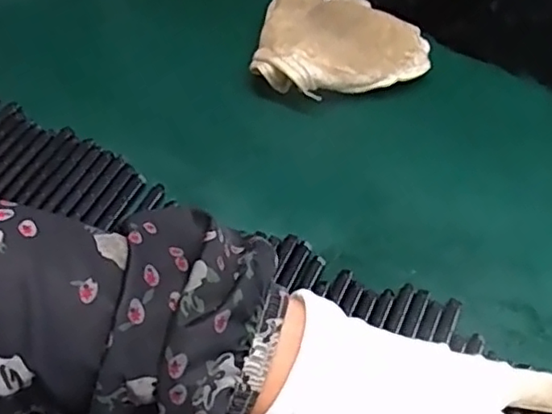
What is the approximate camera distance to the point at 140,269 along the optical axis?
235 millimetres

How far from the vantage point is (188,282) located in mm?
235

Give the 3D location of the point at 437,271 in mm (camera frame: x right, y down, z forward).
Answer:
(85, 34, 334)

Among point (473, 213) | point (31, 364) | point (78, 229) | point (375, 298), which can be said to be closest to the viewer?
point (31, 364)

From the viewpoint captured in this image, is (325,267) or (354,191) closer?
(325,267)

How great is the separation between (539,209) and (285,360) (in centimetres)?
19.9

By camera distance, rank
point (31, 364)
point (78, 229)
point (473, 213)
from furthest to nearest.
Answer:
point (473, 213), point (78, 229), point (31, 364)

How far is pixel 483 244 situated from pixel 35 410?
0.238m

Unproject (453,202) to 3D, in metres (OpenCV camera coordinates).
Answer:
(0.101, -0.003, 0.359)

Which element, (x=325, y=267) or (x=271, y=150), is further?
(x=271, y=150)

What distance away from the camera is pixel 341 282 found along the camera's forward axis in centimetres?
32.2

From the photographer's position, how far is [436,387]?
0.890 ft

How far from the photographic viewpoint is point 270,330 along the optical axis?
23.9 cm

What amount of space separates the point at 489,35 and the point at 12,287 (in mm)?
333

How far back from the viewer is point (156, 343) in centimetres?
22.6

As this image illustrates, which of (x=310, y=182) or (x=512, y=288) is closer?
(x=512, y=288)

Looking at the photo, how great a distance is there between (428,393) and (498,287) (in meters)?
0.089

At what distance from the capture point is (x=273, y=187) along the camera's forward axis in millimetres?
363

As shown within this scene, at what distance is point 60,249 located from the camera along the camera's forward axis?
0.754 ft

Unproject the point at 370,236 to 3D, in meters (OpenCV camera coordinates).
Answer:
(0.051, 0.016, 0.344)

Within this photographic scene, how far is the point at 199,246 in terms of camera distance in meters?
0.253

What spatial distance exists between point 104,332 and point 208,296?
39mm

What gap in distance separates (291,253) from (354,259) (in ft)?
0.112
